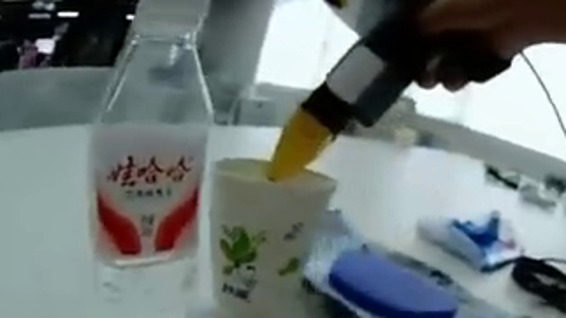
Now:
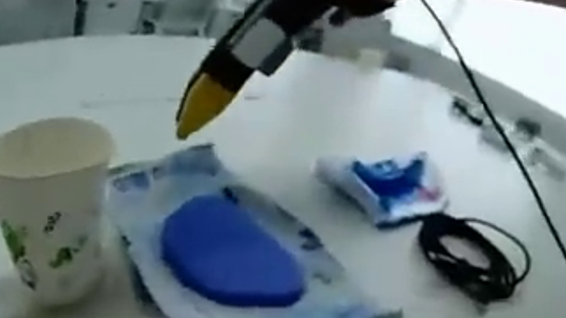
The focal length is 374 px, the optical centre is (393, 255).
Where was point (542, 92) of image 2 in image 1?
[563, 150]
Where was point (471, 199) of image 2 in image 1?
[538, 245]
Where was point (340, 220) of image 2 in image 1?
[452, 266]
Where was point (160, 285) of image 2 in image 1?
[351, 308]
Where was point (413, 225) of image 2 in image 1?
[506, 267]
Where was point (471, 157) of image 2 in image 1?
[520, 214]
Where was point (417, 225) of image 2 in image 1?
[509, 267]
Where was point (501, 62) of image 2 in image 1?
[521, 125]
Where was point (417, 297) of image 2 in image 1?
[528, 315]
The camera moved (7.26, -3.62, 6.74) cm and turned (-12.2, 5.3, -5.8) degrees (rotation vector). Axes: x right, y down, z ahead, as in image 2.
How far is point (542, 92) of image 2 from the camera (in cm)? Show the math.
Same point in image 1: (563, 150)
Lens distortion: too large to triangulate
Estimated depth ≈ 208.8 cm
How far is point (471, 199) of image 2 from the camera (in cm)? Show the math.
Same point in image 1: (538, 245)
Lens distortion: too large to triangulate
Estimated depth ≈ 49.8 cm
